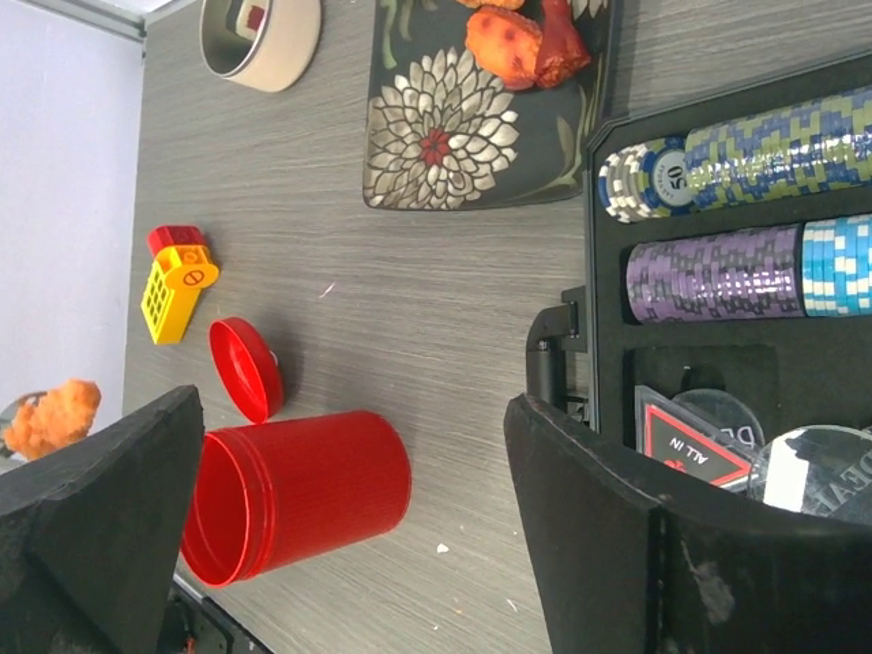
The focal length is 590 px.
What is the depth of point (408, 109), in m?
0.458
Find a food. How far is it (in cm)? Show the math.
Location: (51, 425)
Edges: (5, 444), (99, 397)
Size in pixels = sqrt((99 - 5)^2 + (444 - 397)^2) = 105 px
Actual size ≈ 5.5 cm
Distance from the camera = focal length * actual size / size in pixels = 590 * 5.5 / 105 = 30.9 cm
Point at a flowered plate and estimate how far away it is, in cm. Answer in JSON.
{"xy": [477, 146], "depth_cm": 41.5}
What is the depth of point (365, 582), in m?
0.505
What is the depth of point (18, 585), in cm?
7.0
